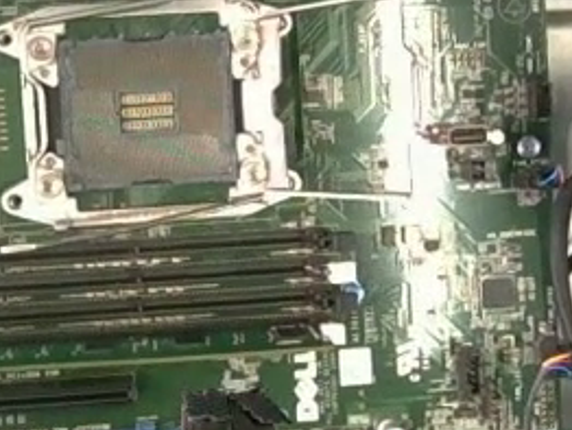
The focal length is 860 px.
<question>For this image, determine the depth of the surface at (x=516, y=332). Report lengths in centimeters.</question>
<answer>32.3</answer>
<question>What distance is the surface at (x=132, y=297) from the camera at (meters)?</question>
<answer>0.295</answer>
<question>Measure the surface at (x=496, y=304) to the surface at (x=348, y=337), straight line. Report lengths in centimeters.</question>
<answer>5.5</answer>
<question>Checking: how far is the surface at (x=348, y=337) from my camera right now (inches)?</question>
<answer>12.3</answer>
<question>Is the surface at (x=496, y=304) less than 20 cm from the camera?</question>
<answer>No</answer>
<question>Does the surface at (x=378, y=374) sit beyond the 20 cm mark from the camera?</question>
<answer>Yes</answer>
